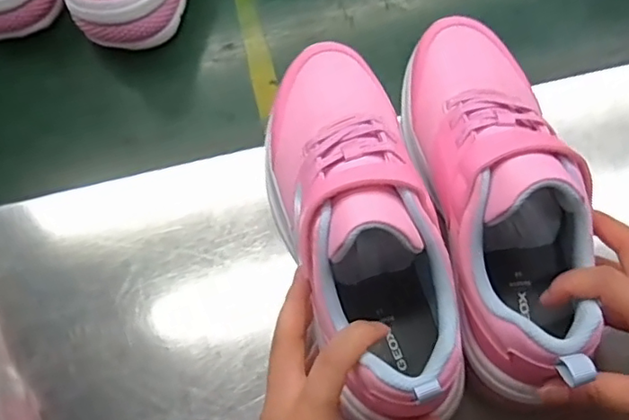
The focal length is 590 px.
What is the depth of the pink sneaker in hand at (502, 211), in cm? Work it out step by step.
Edges: (466, 16), (570, 387)
Actual size ≈ 23.4 cm
Apparent size = √((570 − 466)² + (387 − 16)²) = 385 px
Depth = focal length × actual size / apparent size = 590 × 23.4 / 385 = 35.9 cm
